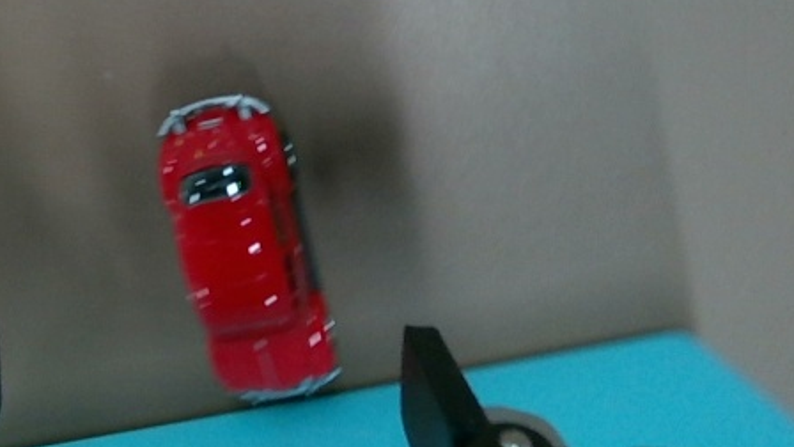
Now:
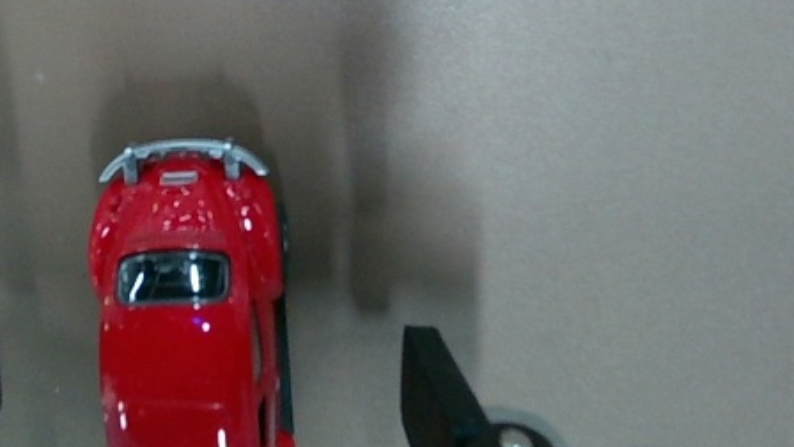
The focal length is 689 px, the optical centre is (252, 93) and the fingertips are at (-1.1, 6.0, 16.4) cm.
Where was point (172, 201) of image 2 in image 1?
[208, 139]
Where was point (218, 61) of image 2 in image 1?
[225, 43]
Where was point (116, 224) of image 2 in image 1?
[174, 163]
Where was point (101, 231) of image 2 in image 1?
[166, 169]
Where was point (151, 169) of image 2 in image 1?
[191, 121]
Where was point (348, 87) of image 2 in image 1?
[313, 45]
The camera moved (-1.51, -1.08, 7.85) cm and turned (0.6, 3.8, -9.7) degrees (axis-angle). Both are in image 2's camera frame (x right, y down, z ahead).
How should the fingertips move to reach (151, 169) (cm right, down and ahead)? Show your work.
In image 1: (191, 121)
Lens distortion: small
Corrected for the turn = (191, 121) rotated by (-0.6, -3.8, 9.7) degrees = (140, 114)
Shift in y = 114 − 169 = -55 px
Pixels from centre = 114 − 93 = 21 px
Depth = (focal length × move down − pixels from centre × move ahead) ÷ shift = (689 × (-1.08) − 21 × 7.85) ÷ (-55) = (-744.12 − 164.85) ÷ (-55) = -908.97 ÷ (-55) = 16.5 cm
Right of the camera = (x − centre x) × depth ÷ focal length = (151 − 252) × 16.5 ÷ 689 = -2.4 cm
Down from the camera = (y − centre y) × depth ÷ focal length = (169 − 93) × 16.5 ÷ 689 = 1.8 cm
From the fingertips = (right, down, depth) − fingertips = (-2.4, 1.8, 16.5) − (-1.1, 6.0, 16.4) = (-1.3, -4.2, 0.1) cm
Is that point where the fingertips would close? no
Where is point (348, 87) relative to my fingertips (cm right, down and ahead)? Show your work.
In image 1: (313, 45)
Lens distortion: small
Corrected for the turn = (313, 45) rotated by (-0.6, -3.8, 9.7) degrees = (274, 59)
Shift in x = 274 − 348 = -74 px
Pixels from centre = 274 − 252 = 22 px
Depth = (focal length × move right − pixels from centre × move ahead) ÷ shift = (689 × (-1.51) − 22 × 7.85) ÷ (-74) = (-1040.39 − 172.7) ÷ (-74) = -1213.09 ÷ (-74) = 16.4 cm
Right of the camera = (x − centre x) × depth ÷ focal length = (348 − 252) × 16.4 ÷ 689 = 2.3 cm
Down from the camera = (y − centre y) × depth ÷ focal length = (87 − 93) × 16.4 ÷ 689 = -0.1 cm
From the fingertips = (right, down, depth) − fingertips = (2.3, -0.1, 16.4) − (-1.1, 6.0, 16.4) = (3.4, -6.1, 0.0) cm
Is that point where the fingertips would close? no
